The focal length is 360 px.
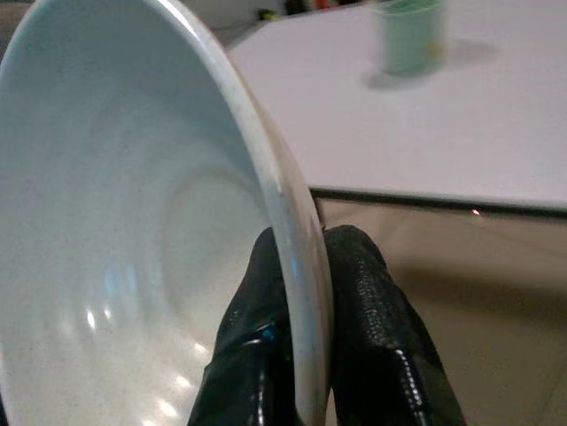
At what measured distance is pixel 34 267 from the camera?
0.487 feet

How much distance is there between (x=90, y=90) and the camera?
12.3 cm

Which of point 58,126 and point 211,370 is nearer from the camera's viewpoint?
point 211,370

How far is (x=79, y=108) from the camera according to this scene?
12.9cm

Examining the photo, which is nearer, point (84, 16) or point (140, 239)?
point (84, 16)

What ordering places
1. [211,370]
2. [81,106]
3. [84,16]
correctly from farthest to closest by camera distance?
[81,106], [84,16], [211,370]

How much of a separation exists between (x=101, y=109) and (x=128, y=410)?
0.115 meters

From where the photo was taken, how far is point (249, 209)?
4.54 inches

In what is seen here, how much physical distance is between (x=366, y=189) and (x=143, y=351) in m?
0.221

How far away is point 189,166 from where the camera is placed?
126mm

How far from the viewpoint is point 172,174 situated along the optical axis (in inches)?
5.19

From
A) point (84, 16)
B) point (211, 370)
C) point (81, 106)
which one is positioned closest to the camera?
point (211, 370)

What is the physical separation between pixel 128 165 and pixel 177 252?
38 millimetres

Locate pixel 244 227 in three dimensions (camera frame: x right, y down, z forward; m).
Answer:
(-0.013, 0.006, 0.119)

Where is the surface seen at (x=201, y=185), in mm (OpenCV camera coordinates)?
(-28, -8, 126)

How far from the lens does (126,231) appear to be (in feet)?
0.487

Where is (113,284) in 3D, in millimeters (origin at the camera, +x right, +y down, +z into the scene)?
(-72, 32, 153)

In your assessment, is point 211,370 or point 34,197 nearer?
point 211,370

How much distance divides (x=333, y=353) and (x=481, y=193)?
25.8 centimetres

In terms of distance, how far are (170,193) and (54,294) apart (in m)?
0.070

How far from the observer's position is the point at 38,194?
0.467 feet

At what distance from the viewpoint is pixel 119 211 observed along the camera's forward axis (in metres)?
0.146
